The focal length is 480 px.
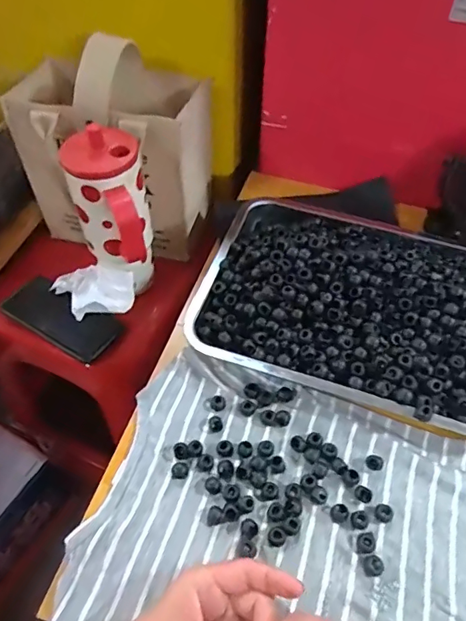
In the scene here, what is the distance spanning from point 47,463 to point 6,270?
1.095 ft

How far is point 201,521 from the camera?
42.3 cm

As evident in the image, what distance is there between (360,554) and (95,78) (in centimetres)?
55.7

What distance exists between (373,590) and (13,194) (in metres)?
0.652

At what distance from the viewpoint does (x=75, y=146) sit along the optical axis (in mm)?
537

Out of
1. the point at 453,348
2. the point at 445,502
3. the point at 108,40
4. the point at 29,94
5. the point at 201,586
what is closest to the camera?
the point at 201,586

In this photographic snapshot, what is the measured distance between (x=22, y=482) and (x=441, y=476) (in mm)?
635

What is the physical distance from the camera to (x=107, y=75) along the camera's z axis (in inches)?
21.61

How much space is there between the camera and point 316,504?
42.9 centimetres

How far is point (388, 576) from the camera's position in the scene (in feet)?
1.299

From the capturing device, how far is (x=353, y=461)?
1.497 feet

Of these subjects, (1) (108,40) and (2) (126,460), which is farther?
(1) (108,40)

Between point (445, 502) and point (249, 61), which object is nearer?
point (445, 502)

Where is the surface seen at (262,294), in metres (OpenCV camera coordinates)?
(0.030, -0.017, 0.499)

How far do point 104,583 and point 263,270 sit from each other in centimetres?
32.1

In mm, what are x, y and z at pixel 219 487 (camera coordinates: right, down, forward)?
(-13, 161, 438)

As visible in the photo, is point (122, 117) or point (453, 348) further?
point (122, 117)

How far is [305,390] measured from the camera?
494mm

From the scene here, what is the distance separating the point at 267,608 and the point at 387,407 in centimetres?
21.0

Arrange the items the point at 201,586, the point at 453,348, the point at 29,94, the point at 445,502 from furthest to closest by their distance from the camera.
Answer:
1. the point at 29,94
2. the point at 453,348
3. the point at 445,502
4. the point at 201,586

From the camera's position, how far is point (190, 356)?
508 mm

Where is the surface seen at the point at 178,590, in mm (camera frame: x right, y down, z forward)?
(-39, 202, 346)

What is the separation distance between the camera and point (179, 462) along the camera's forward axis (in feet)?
1.474
